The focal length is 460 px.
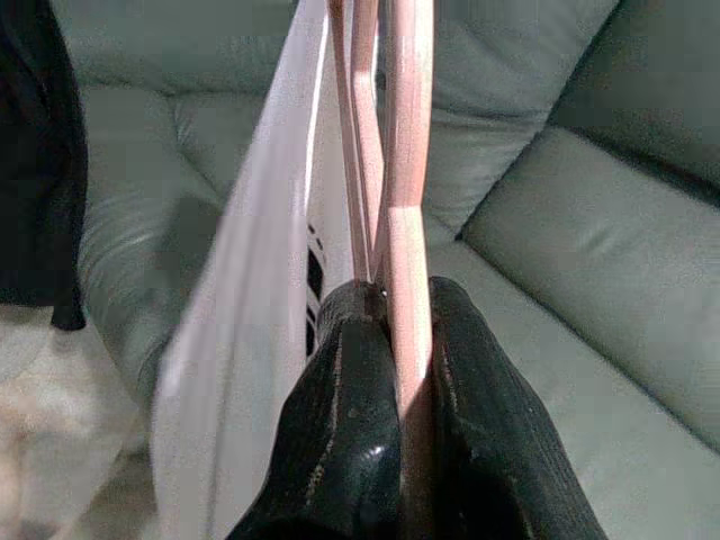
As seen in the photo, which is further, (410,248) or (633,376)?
(633,376)

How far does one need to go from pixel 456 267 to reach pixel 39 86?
58.9cm

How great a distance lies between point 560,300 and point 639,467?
0.241m

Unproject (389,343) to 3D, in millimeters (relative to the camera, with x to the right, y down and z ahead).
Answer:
(5, 12, 71)

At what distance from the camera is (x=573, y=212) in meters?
0.692

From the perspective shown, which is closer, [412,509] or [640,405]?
[412,509]

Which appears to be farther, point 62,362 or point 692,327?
point 62,362

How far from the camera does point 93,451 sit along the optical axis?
79.0 cm

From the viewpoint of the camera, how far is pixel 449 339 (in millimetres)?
68

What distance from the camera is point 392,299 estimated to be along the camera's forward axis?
73 mm

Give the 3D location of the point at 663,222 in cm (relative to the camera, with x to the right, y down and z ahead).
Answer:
(42.3, -5.9, 63.4)

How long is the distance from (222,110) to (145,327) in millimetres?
568

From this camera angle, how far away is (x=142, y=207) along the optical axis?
610 mm

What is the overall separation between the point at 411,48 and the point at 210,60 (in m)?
0.976

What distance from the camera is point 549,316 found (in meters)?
0.706

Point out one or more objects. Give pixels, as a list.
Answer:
- white cloth (242, 326)
- pink hanger (405, 170)

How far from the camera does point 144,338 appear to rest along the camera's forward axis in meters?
0.482

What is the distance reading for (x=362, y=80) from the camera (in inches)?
5.33
